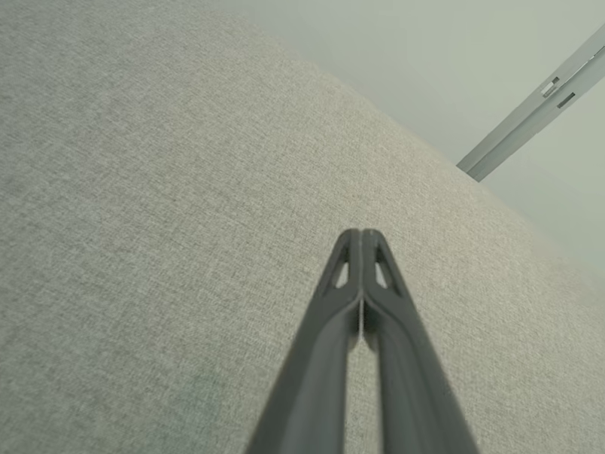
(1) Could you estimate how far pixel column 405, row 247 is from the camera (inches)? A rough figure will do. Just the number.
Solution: 10
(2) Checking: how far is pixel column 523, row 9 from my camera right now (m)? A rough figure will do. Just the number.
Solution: 0.55
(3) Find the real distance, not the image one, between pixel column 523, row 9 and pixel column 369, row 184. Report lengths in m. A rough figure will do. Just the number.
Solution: 0.52
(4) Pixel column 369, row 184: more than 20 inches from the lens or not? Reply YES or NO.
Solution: NO
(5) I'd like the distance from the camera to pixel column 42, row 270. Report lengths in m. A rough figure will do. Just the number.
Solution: 0.15
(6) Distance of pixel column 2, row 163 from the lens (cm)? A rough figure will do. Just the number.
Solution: 16
